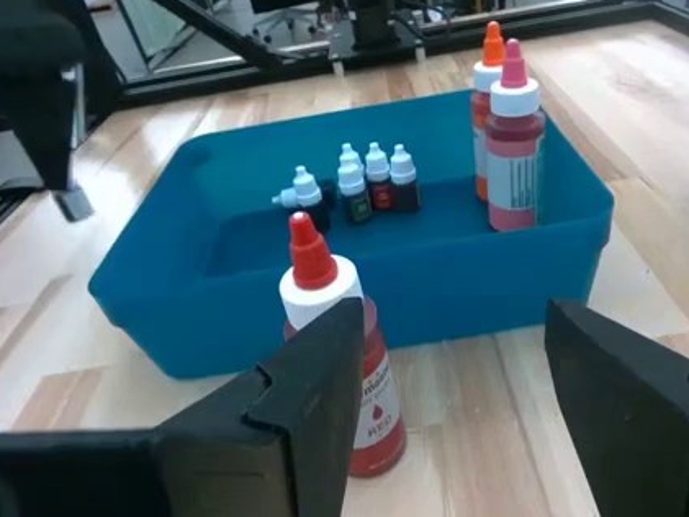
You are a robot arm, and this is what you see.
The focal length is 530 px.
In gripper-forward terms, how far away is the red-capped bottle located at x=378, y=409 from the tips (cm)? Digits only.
7.1
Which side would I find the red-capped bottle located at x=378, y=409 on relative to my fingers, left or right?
left
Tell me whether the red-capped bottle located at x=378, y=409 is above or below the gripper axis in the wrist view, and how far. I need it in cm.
down 8.3
